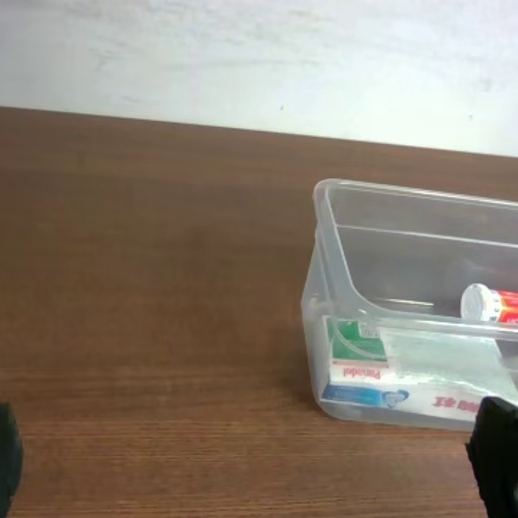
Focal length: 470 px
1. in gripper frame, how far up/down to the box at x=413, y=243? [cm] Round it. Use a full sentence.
The gripper's vertical error to the box at x=413, y=243, expressed in its own frame, is 7 centimetres down.
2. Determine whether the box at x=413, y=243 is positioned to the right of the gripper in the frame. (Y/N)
Y.
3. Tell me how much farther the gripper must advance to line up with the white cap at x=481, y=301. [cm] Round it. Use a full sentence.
The axial distance from the jaws to the white cap at x=481, y=301 is 23 centimetres.
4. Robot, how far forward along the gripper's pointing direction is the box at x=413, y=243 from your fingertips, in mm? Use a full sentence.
The axial distance from the jaws to the box at x=413, y=243 is 237 millimetres.
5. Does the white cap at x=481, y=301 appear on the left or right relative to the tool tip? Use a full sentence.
To grasp the white cap at x=481, y=301, the jaws have to slide right.
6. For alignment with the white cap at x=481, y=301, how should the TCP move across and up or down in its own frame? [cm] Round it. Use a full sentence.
Aligning the claw with the white cap at x=481, y=301 in the gripper frame takes 17 centimetres right and 11 centimetres down.
